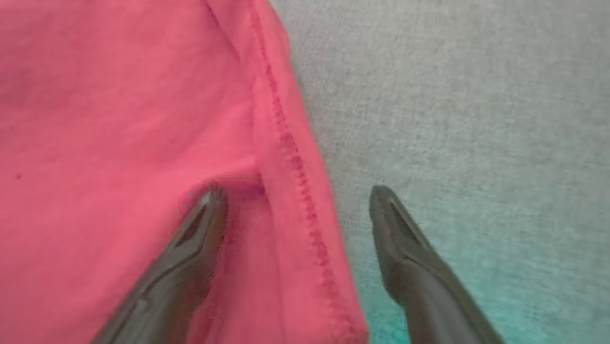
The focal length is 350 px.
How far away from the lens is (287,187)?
0.097 metres

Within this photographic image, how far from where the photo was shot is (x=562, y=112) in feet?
0.434

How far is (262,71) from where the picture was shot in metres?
0.113

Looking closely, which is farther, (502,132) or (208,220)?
(502,132)

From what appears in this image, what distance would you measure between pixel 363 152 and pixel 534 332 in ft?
0.246

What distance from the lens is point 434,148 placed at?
130 millimetres

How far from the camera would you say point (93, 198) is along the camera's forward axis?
4.21 inches

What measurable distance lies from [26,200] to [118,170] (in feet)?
0.093

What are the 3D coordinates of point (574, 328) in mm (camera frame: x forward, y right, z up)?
(98, 75, -43)

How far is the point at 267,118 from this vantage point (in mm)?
105

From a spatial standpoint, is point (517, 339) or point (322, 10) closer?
point (517, 339)

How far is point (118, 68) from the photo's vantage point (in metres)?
0.129

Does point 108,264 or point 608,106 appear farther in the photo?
point 608,106

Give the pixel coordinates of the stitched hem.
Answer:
(293, 170)

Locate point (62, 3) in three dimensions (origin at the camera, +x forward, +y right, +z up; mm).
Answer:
(137, -98, 68)

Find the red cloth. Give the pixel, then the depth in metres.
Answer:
(47, 99), 0.123 metres

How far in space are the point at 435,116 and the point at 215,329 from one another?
0.351 ft

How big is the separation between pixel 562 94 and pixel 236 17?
0.414ft

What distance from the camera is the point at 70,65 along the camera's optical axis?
12.9 centimetres
